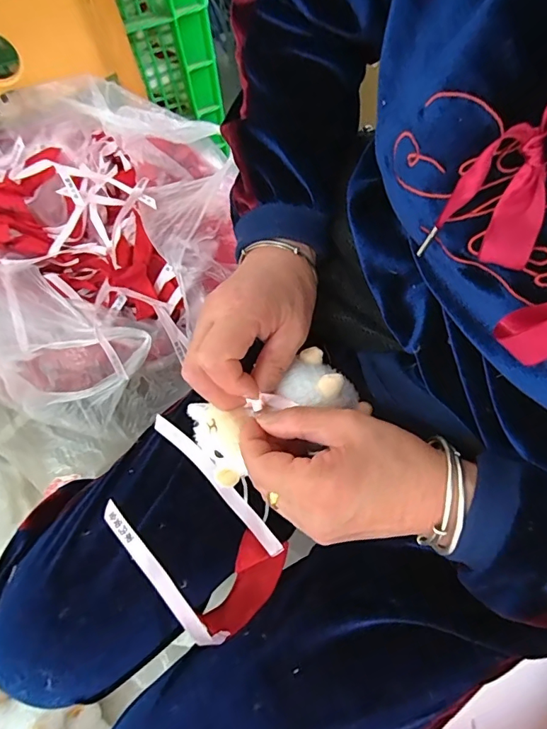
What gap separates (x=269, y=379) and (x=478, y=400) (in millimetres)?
136

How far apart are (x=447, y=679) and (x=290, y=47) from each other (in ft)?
1.479

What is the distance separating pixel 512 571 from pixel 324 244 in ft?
0.816

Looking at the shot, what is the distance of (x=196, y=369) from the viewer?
284 millimetres

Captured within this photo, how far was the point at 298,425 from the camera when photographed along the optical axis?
28.4 centimetres

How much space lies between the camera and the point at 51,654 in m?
0.285

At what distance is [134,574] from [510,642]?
0.843 feet

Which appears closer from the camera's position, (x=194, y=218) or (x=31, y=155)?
(x=194, y=218)

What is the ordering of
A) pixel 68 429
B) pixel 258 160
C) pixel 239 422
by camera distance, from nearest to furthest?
pixel 239 422 < pixel 258 160 < pixel 68 429

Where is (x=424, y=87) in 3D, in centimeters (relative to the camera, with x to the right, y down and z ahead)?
(7.5, -13.8, 21.7)

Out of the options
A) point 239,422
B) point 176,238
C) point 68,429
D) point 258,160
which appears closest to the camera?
point 239,422

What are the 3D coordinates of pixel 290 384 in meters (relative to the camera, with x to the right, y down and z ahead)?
(0.012, 0.014, 0.314)

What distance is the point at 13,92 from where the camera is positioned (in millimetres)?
511

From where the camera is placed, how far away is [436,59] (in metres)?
0.208

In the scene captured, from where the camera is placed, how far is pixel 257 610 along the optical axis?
338 millimetres

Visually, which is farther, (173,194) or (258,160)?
(173,194)

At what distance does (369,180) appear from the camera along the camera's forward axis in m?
0.325

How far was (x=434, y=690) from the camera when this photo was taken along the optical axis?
0.290 meters

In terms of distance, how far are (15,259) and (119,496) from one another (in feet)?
1.220

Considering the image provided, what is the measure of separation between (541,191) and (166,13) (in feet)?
1.975

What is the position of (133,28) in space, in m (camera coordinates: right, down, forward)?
(-0.174, -0.419, 0.565)

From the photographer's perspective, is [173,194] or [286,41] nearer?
[286,41]

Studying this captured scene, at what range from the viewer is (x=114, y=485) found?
335mm
